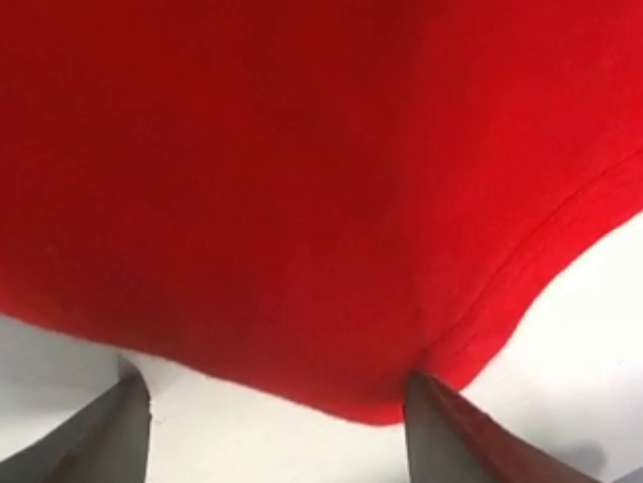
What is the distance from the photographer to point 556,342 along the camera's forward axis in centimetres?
20.8

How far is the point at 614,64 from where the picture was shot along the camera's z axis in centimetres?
12.4

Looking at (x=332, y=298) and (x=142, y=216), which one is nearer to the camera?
(x=142, y=216)

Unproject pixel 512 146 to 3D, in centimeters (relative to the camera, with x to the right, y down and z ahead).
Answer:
(3.1, -1.5, 12.9)

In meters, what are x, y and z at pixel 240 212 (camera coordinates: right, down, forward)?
(-0.012, -0.004, 0.113)

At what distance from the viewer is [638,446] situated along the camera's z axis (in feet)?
1.08

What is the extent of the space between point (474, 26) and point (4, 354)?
0.09m

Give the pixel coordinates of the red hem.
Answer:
(398,384)

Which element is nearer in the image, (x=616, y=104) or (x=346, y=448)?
(x=616, y=104)

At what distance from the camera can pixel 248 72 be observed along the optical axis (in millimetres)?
96

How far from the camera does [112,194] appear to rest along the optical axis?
10.1cm

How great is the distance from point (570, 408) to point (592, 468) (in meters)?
0.09

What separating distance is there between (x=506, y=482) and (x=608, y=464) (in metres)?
0.27

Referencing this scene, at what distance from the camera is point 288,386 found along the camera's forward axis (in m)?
0.15

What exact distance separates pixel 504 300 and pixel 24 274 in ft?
0.31

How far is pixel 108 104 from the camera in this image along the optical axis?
0.300 feet

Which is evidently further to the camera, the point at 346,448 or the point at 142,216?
the point at 346,448

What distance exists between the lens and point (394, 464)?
237 millimetres
